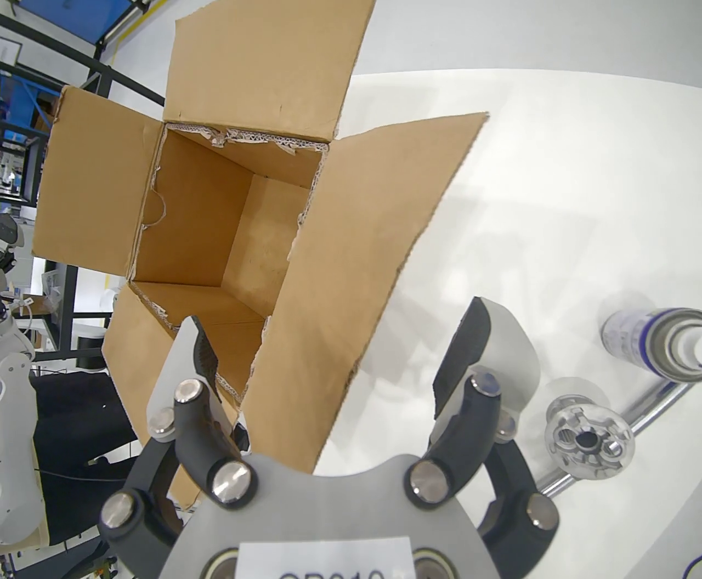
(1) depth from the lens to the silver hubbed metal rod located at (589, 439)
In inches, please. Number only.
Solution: 7.6
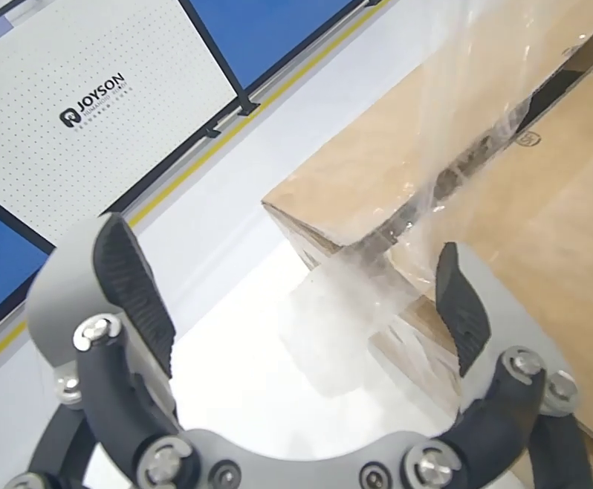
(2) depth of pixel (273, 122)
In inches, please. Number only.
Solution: 80.1
